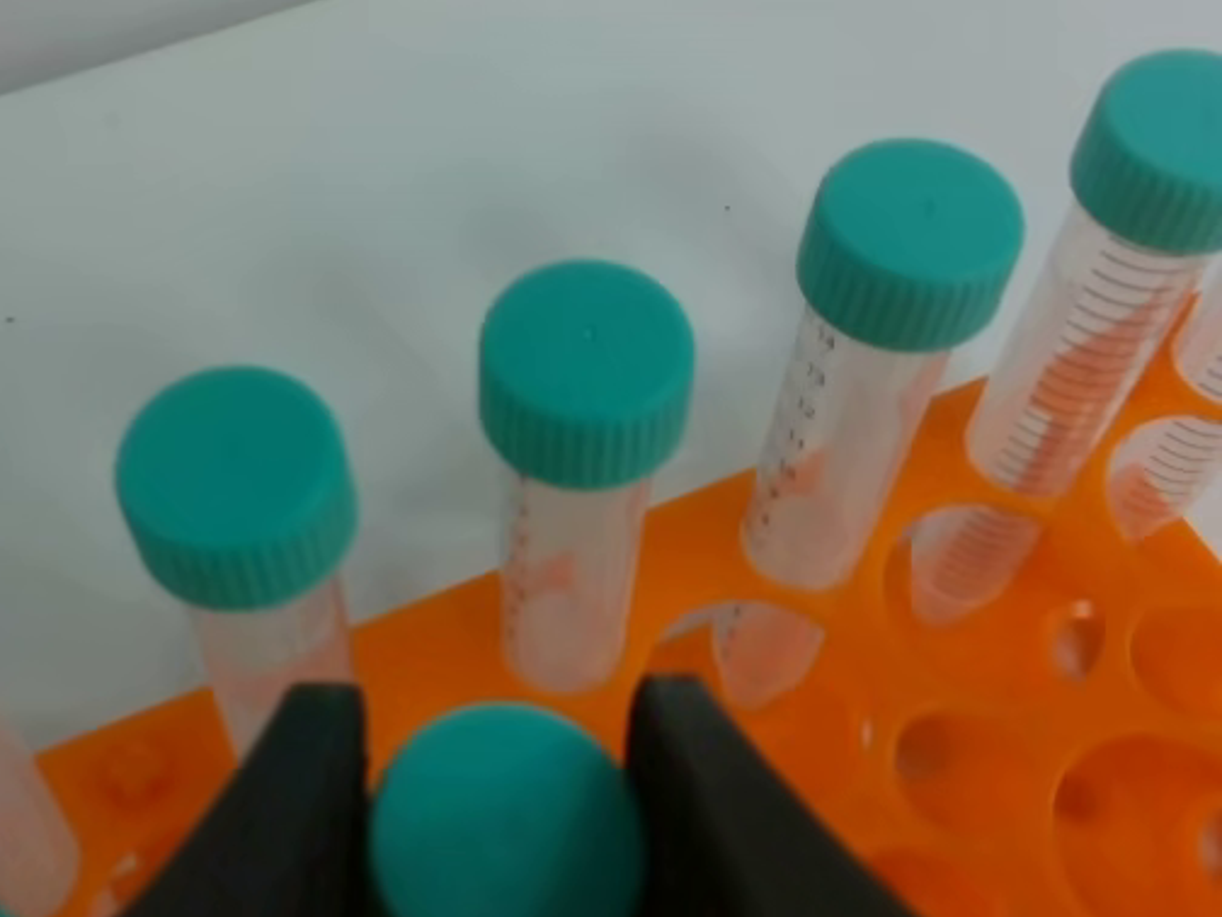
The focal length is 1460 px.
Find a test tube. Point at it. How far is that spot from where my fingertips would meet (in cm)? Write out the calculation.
Where the fingertips would meet: at (501, 788), depth ≈ 12.4 cm
Test tube: at (500, 843), depth ≈ 10.3 cm
Ahead = object depth - fingertip depth = 10.3 - 12.4 = -2.1 cm
Right of the fingertips ≈ -0.1 cm
Down from the fingertips ≈ -0.1 cm
Distance = √(ahead² + right² + down²) = √((-2.1)² + (-0.1)² + (-0.1)²) = 2.1 cm
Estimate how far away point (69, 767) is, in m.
0.188
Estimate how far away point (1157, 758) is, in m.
0.210
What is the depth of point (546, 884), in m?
0.101
